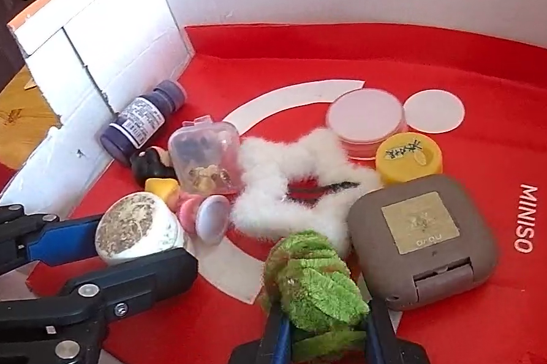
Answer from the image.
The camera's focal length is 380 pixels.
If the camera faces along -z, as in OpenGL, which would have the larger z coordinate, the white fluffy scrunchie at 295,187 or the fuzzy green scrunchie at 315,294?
the fuzzy green scrunchie
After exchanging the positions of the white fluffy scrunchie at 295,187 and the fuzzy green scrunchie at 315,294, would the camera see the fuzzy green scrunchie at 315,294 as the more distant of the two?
yes
